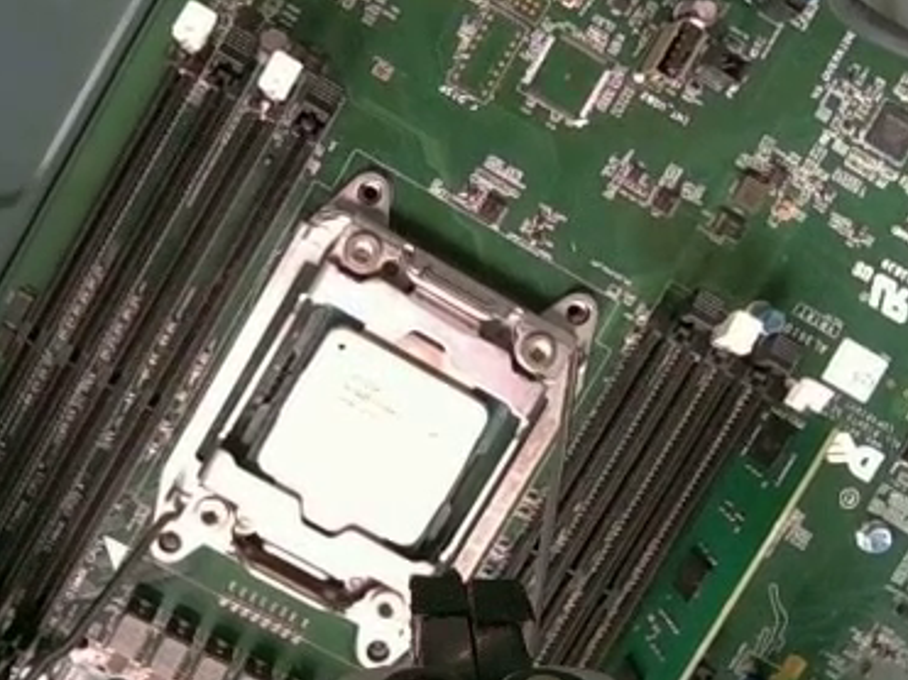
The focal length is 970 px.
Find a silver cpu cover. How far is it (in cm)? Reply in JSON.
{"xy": [373, 424], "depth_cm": 21.8}
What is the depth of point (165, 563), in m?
0.227
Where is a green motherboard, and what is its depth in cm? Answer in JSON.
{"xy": [608, 106], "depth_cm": 22.4}
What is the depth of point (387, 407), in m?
0.218
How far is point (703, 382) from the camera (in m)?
0.224
